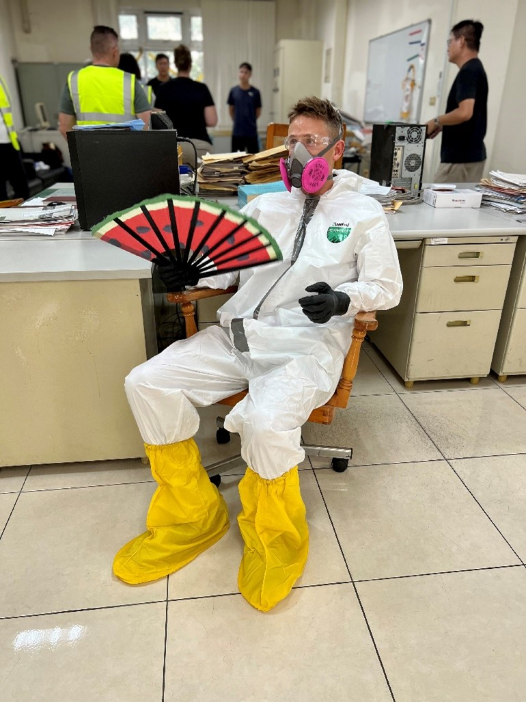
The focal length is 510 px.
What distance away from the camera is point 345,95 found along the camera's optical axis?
6426mm

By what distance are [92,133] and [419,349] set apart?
1.59 metres

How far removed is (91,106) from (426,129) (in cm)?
189

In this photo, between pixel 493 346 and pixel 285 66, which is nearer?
pixel 493 346

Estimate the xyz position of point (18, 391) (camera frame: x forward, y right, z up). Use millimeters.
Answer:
(1686, -808, -133)

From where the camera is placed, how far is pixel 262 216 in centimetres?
162

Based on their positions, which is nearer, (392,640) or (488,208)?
(392,640)

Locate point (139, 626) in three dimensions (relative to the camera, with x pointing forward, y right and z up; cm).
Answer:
(130, -32, -71)

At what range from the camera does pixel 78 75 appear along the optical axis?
2.91 metres

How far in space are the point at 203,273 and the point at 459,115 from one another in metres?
2.33

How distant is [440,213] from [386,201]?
260 millimetres

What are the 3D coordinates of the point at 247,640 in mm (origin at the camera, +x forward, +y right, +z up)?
(1268, -39, -720)

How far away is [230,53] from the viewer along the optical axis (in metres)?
7.09

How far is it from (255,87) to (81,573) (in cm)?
651

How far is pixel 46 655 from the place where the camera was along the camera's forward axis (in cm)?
123

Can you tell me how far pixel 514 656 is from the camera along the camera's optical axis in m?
1.24

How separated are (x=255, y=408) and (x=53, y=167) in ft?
19.2

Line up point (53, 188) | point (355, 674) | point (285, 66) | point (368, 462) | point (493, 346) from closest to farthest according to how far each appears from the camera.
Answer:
point (355, 674) < point (368, 462) < point (493, 346) < point (53, 188) < point (285, 66)

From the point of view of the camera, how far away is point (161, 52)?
7250 millimetres

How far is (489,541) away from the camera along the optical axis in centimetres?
157

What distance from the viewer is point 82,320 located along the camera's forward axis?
162cm

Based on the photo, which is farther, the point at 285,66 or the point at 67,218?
the point at 285,66

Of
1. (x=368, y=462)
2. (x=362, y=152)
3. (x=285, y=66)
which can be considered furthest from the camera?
(x=285, y=66)
